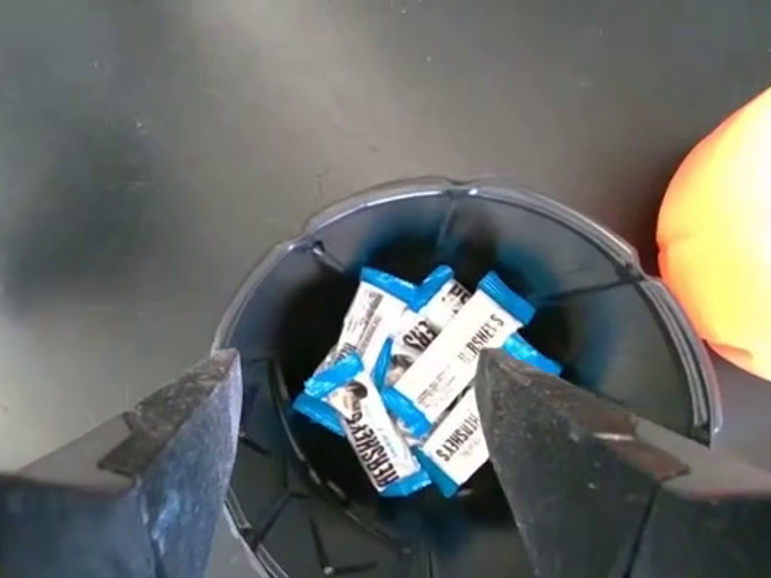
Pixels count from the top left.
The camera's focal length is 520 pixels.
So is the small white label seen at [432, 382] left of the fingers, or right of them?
right
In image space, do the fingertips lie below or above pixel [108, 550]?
above
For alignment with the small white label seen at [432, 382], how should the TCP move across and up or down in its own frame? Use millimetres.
55mm to the right / 92mm down
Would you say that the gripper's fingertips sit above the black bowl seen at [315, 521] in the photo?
yes
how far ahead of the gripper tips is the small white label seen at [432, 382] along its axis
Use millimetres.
149mm
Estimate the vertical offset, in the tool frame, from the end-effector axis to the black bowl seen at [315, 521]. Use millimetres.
123mm down
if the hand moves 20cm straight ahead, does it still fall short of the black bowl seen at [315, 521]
no
